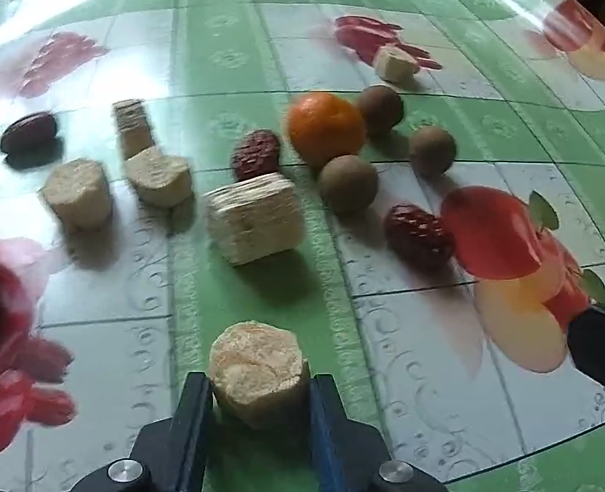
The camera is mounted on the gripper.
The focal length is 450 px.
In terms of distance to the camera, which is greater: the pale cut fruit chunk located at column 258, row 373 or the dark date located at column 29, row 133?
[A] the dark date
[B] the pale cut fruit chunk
A
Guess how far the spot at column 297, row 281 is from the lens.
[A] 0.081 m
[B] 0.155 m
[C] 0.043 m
B
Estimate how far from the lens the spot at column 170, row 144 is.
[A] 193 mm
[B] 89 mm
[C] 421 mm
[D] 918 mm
A
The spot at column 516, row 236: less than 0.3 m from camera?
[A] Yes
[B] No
A
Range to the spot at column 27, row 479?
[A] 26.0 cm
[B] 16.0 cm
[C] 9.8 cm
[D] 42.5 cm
C
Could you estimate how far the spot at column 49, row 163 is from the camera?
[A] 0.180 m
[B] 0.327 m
A
